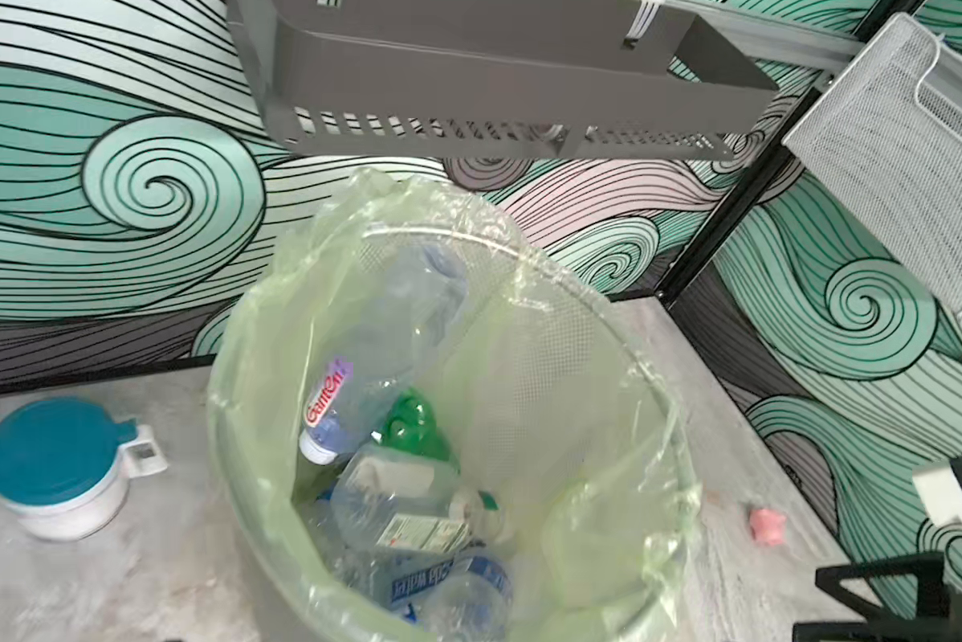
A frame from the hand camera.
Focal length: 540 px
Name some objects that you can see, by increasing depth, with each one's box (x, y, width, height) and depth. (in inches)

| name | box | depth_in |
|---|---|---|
| clear plastic bottle | [299, 243, 168, 221] | 15.6 |
| clear plastic bottle | [330, 444, 151, 111] | 15.9 |
| green plastic bottle | [371, 389, 84, 74] | 17.5 |
| pink crumpled paper | [748, 508, 39, 39] | 25.7 |

